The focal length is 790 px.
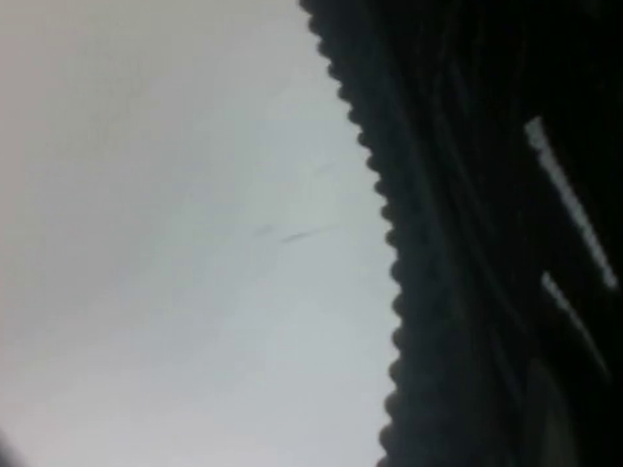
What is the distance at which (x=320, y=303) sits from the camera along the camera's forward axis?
299mm

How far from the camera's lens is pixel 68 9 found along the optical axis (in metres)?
0.300

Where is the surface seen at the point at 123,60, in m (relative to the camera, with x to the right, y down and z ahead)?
(-0.071, -0.065, 0.299)

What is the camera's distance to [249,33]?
0.298 meters

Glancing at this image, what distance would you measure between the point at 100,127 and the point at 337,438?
149mm

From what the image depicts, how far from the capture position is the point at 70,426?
0.298 metres

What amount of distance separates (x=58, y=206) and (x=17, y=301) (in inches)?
1.55

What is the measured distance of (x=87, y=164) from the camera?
0.984 ft

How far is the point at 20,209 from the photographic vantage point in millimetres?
300

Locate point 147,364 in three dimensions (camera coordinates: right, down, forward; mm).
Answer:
(-63, 50, 299)

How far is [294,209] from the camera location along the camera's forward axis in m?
0.299

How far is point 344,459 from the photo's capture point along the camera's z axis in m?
0.299

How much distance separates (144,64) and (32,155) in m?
0.055

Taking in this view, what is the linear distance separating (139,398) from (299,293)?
0.240ft

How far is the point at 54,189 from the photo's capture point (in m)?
0.300

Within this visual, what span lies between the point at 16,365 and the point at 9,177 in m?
0.072

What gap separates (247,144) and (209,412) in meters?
0.103

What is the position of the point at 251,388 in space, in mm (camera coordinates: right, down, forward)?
(-23, 59, 299)
